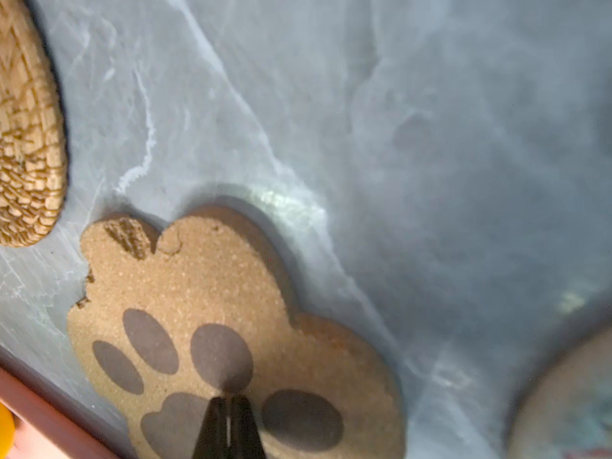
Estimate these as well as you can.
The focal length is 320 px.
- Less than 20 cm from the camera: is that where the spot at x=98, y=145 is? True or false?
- True.
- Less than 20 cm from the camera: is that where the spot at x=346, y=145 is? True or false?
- True.
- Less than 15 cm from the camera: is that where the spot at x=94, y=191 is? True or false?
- True.
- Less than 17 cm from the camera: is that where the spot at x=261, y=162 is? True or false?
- True.
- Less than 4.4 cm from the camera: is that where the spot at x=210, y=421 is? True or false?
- False.
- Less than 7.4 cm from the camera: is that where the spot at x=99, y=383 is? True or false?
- False.
